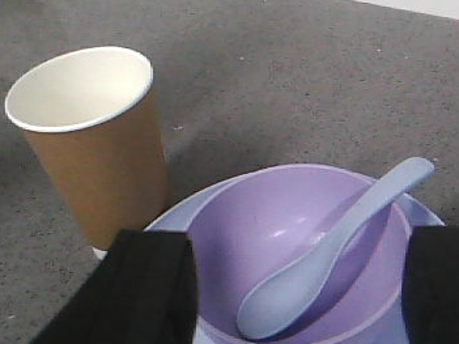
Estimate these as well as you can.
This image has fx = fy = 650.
(1) Find the distance between the bowl @ 268,216 and the camera. Use cm. Round it. Digits only.
Solution: 42
(2) How long is the cup @ 83,107 from one end to the other? Use cm. Round it. Digits only.
Solution: 13
(3) Hey, how wide's the cup @ 83,107? Use cm. Round it. Digits only.
Solution: 8
(4) What distance is the cup @ 83,107 from the camera at? Use cm. Round it. Digits only.
Solution: 44
